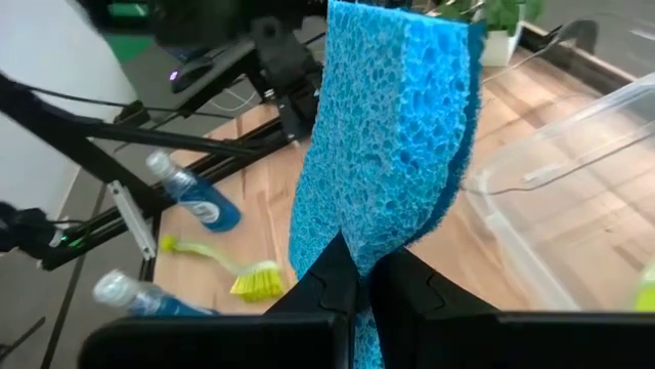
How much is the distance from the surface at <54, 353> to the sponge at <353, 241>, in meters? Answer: It comes to 2.455 m.
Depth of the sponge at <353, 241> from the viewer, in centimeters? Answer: Roughly 8.4 cm.
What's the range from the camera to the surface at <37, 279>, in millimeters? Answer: The camera is 2275 mm from the surface at <37, 279>.
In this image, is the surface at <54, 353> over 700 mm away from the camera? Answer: yes
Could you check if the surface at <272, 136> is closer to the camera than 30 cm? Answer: no
